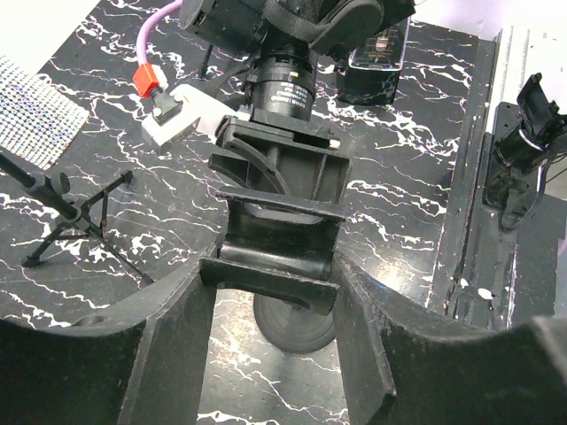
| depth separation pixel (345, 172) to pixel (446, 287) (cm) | 18.0 |
